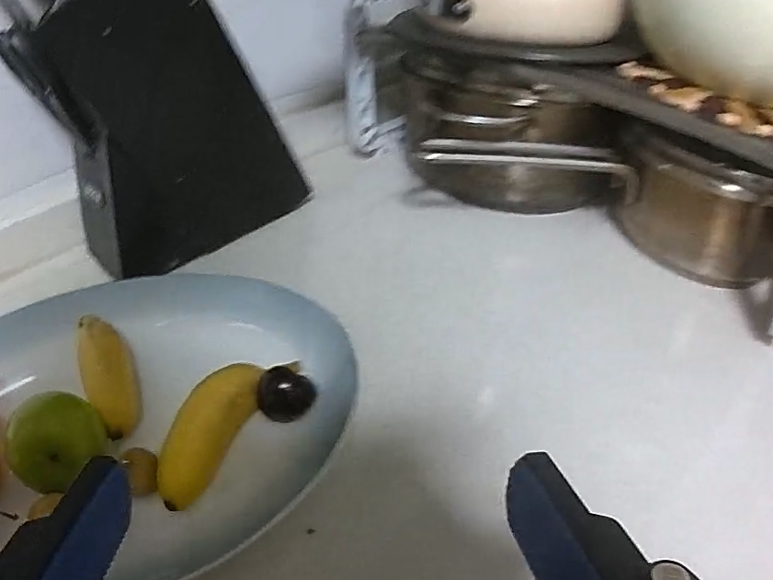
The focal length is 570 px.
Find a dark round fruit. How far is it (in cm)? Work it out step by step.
Position in the image: (286, 392)
Edges: (260, 380), (307, 411)
Apparent size = sqrt((307 - 260)^2 + (411 - 380)^2) = 56 px
True size: about 2.7 cm
Distance from the camera = focal length * true size / apparent size = 570 * 2.7 / 56 = 27.5 cm
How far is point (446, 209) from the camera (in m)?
0.442
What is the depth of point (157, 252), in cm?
39.1
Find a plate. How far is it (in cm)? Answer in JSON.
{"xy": [183, 325], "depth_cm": 34.5}
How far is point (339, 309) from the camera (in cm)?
35.9
